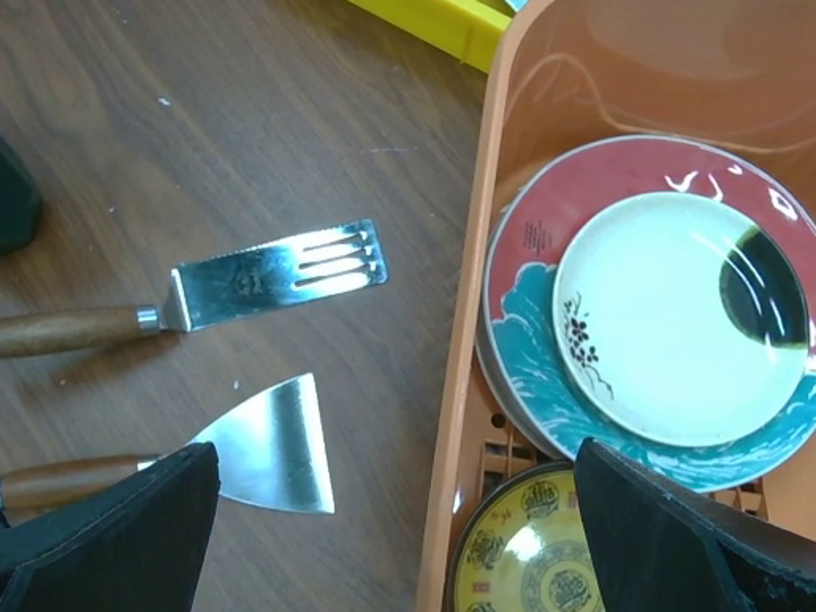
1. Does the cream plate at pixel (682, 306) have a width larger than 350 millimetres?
nope
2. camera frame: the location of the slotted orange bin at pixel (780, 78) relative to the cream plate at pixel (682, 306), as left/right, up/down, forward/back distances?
right 32 millimetres; up 115 millimetres; back 45 millimetres
